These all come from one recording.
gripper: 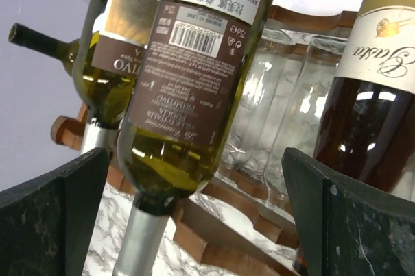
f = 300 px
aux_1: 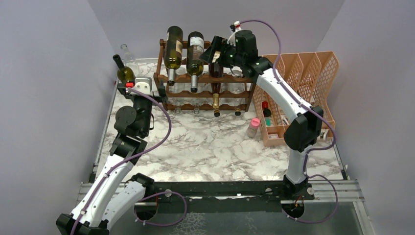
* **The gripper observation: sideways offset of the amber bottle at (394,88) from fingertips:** right by 129 millimetres
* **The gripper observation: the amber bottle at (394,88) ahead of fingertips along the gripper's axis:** 57 millimetres
